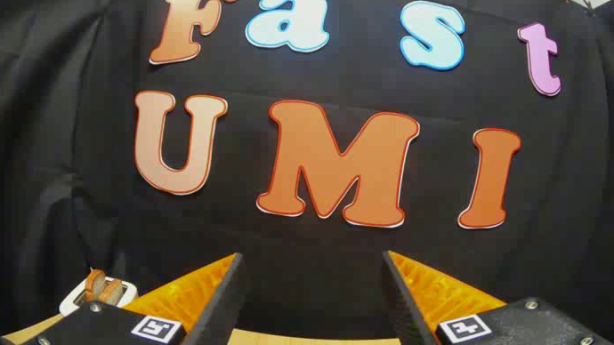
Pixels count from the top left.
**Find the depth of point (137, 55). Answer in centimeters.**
Its depth is about 76.2cm.

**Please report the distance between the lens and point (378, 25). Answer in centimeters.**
Estimated at 66.6cm.

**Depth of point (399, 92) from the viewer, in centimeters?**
Depth: 67.9cm.

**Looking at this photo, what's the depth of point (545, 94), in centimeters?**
Approximately 62.5cm.

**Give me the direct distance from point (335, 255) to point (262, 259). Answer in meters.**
Approximately 0.197m.

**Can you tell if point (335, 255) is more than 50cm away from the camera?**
yep

